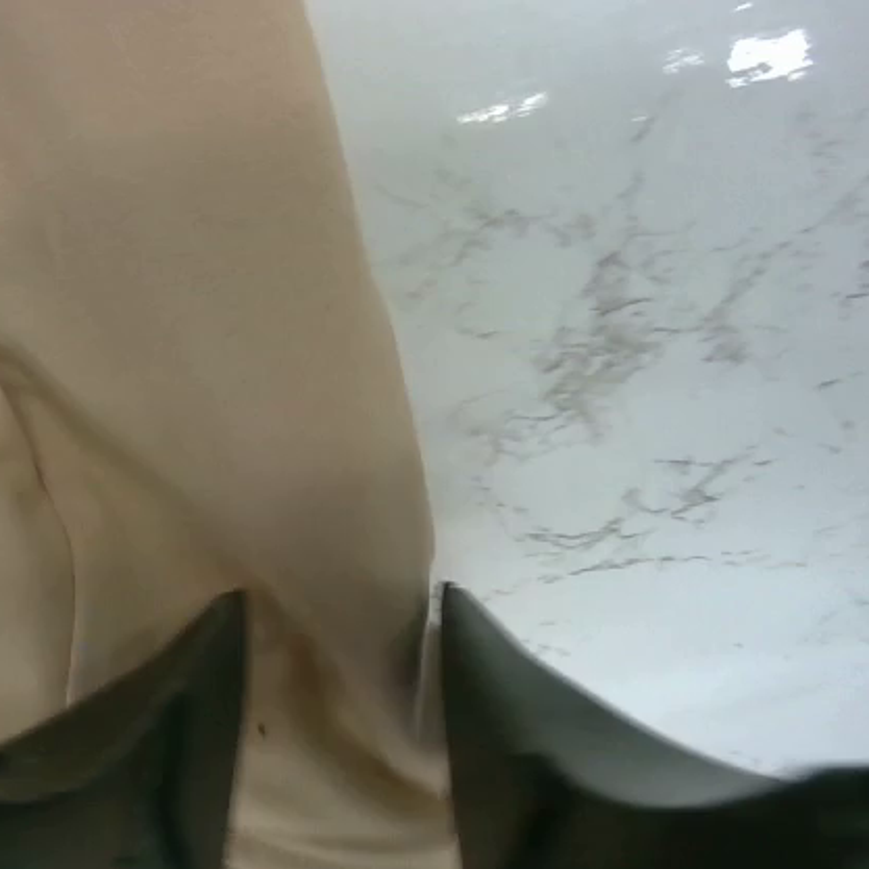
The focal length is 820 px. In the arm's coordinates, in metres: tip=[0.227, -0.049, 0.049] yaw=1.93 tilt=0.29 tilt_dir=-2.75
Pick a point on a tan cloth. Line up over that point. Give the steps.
Tan cloth: pixel (34, 359)
Spot straight below the gripper: (341, 567)
Error right in the image ≈ -0.055 m
Error up in the image ≈ 0.039 m
Image right, in the arm's axes = (cos(yaw), sin(yaw)) = (cos(1.93), sin(1.93)) = (-0.352, 0.936)
Image up, in the arm's axes = (-sin(yaw), cos(yaw)) = (-0.936, -0.352)
Move = error right × image right + error up × image up = -0.055 × (-0.352, 0.936) + 0.039 × (-0.936, -0.352) = (-0.017, -0.065) m
Goal = tip + move = (0.227, -0.049) + (-0.017, -0.065) = (0.210, -0.114) m
Length of the move = √((-0.017)² + (-0.065)²) = 0.067 m
Lined up before moving (within 0.02 m)? 0.067 ≥ 0.02, so no
